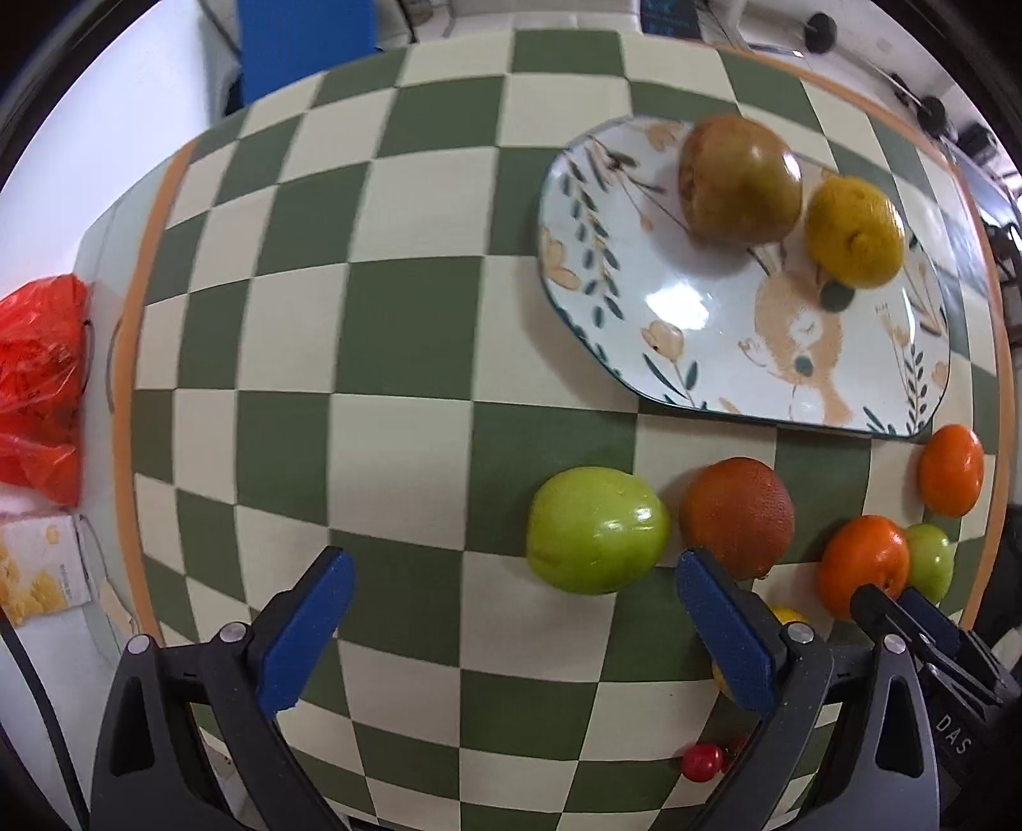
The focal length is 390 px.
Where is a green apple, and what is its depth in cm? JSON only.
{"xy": [598, 532], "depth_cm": 14.1}
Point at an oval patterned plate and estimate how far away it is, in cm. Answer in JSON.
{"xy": [694, 324], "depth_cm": 16.9}
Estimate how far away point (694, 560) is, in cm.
10.0
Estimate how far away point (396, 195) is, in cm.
19.1
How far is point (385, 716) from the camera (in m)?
0.203
